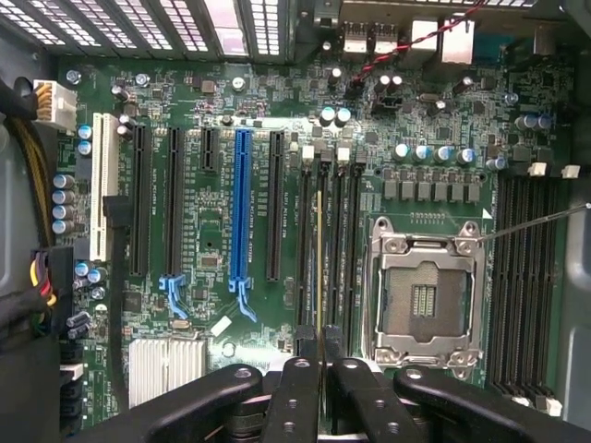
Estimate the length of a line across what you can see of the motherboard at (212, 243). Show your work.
Real size ≈ 27.2 cm
Endpoints: (58, 242), (494, 245)
Apparent size = √((494 − 58)² + (245 − 242)²) = 436 px
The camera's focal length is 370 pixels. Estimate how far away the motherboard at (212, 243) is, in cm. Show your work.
Depth = focal length × real size / apparent size = 370 × 27.2 / 436 = 23.1 cm
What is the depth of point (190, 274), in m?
0.23
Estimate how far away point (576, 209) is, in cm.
22.1
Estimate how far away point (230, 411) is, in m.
0.09
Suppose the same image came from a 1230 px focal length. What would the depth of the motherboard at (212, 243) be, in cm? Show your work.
Depth = focal length × real size / apparent size = 1230 × 27.2 / 436 = 76.7 cm
